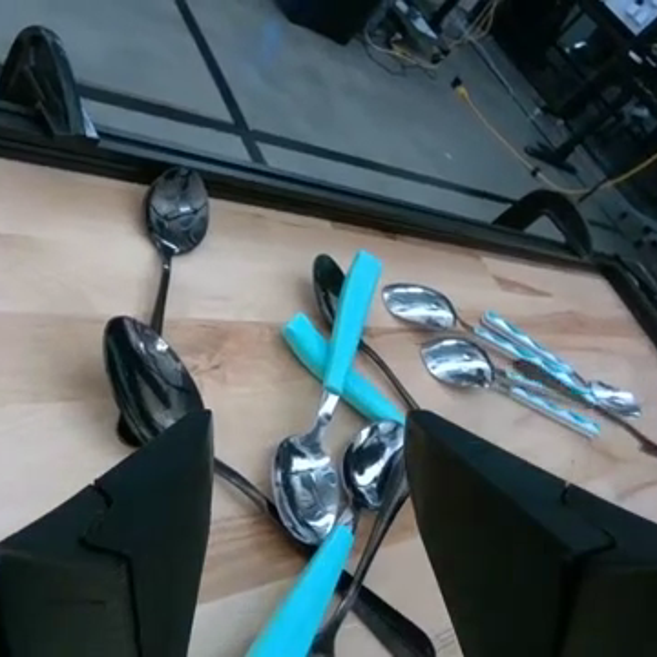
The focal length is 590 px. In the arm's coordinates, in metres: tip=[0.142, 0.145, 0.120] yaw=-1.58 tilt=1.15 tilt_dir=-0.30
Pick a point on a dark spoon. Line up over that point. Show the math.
Dark spoon: at (154, 389)
Spot straight below the gripper: (71, 615)
Offset right in the picture ≈ 0.009 m
Offset up in the picture ≈ 0.080 m
Picture right, in the arm's axes = (cos(yaw), sin(yaw)) = (cos(-1.58), sin(-1.58)) = (-0.009, -1.000)
Picture up, in the arm's axes = (-sin(yaw), cos(yaw)) = (1.000, -0.009)
Move = offset right × picture right + offset up × picture up = 0.009 × (-0.009, -1.000) + 0.080 × (1.000, -0.009) = (0.080, -0.010) m
New position = tip + move = (0.142, 0.145) + (0.080, -0.010) = (0.222, 0.135) m
Length of the move = √(0.080² + (-0.010)²) = 0.081 m
Lined up already (within 0.02 m)? 0.081 ≥ 0.02, so no
